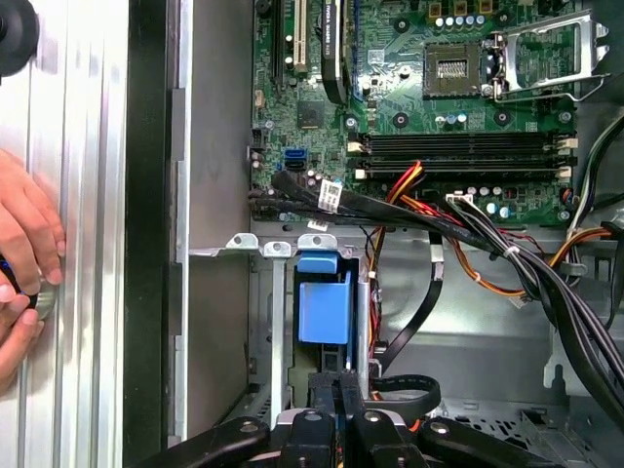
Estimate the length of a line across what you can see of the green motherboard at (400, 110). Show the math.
Real size ≈ 24.0 cm
Opposite edges: (253, 108), (573, 113)
Size in pixels = √((573 − 253)² + (113 − 108)²) = 320 px
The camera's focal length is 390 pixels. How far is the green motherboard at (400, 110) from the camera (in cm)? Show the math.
Distance from the camera = focal length × real size ÷ size in pixels = 390 × 24.0 ÷ 320 = 29.2 cm
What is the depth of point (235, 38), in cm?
27.8
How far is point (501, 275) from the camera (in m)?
0.301
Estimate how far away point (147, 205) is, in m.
0.164
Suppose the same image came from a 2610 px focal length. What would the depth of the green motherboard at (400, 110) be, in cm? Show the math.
Distance from the camera = focal length × real size ÷ size in pixels = 2610 × 24.0 ÷ 320 = 195.8 cm
